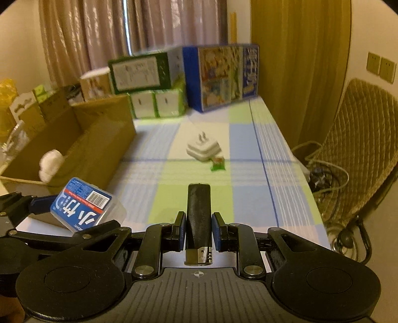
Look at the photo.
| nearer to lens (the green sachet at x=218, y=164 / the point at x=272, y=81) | the green sachet at x=218, y=164 |
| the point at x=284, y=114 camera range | 0.80 metres |
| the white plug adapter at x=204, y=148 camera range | 0.41 metres |
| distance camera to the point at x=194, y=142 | 0.43 metres |
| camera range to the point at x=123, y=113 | 0.44 metres |
